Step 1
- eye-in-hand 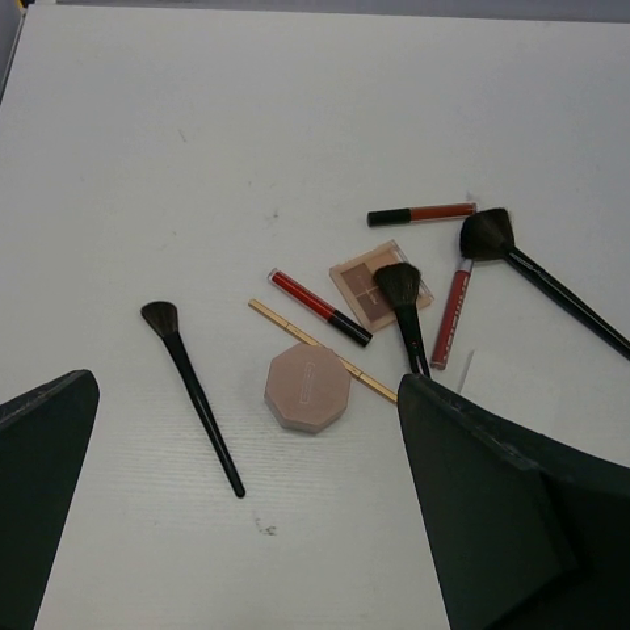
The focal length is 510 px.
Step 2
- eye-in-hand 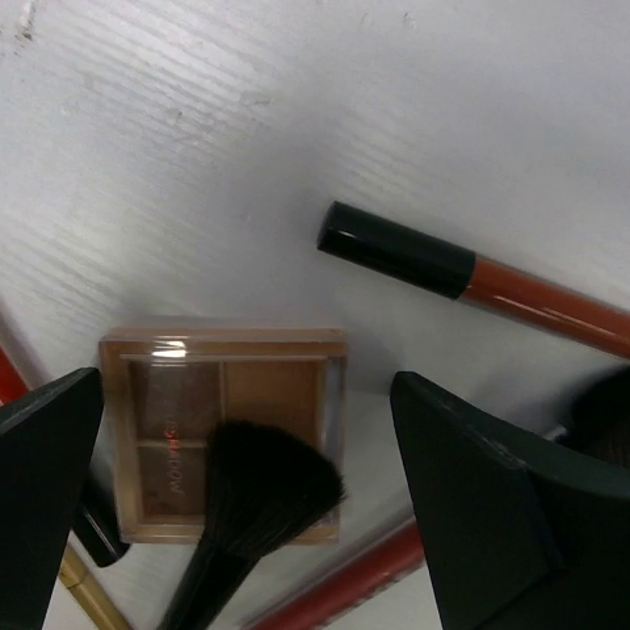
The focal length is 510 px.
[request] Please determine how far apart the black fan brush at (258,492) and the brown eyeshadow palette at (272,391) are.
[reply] 1.1 inches
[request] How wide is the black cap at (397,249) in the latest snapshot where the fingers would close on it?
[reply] 0.5 inches
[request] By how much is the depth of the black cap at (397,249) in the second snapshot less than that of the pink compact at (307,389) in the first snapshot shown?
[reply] 10.2 inches
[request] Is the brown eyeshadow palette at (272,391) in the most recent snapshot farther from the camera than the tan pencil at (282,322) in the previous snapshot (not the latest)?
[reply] No
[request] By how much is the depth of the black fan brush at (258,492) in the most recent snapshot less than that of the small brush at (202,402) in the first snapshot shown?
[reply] 10.5 inches
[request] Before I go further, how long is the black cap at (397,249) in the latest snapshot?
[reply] 1.5 inches
